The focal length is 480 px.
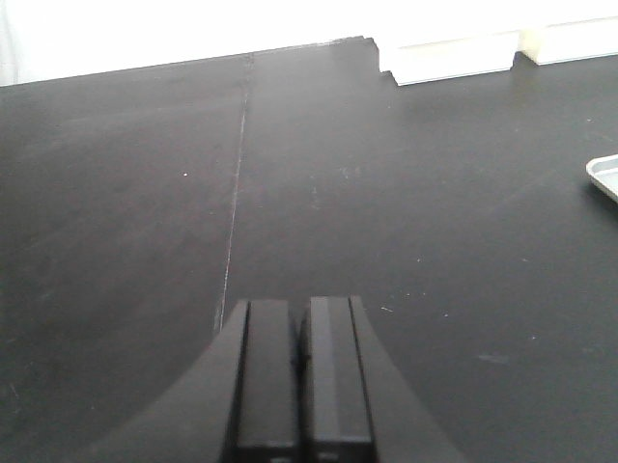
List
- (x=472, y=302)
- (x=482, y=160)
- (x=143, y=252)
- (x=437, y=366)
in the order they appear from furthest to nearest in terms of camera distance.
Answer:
(x=482, y=160) → (x=143, y=252) → (x=472, y=302) → (x=437, y=366)

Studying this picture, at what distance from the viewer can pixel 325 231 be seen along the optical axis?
35.7 centimetres

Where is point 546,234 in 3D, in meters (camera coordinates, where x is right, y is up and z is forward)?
(0.166, -0.016, 0.323)

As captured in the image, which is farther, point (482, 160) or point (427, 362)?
point (482, 160)

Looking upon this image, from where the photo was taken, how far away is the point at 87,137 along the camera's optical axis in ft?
1.806

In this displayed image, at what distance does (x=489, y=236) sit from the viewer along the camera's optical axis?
329 millimetres

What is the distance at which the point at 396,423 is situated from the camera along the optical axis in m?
0.072

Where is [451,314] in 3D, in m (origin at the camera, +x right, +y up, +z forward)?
(0.089, -0.061, 0.279)

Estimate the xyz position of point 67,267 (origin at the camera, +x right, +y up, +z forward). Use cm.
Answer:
(-17.4, -4.3, 35.9)

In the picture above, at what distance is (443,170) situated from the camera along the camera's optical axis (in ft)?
1.318

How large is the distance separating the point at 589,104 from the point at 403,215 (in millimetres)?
246

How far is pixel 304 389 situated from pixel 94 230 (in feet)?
1.170

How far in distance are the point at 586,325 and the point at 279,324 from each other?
0.762ft

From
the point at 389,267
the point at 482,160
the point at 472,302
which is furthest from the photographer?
the point at 482,160

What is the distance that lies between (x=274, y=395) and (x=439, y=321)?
216 mm

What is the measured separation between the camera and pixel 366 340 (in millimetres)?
93

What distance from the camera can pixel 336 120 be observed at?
1.665 ft

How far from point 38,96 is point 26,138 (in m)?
0.142

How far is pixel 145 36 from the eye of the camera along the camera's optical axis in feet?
2.336

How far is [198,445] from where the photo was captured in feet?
0.215

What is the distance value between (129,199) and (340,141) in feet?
0.674

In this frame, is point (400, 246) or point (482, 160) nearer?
point (400, 246)

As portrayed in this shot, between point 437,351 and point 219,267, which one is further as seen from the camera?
point 219,267
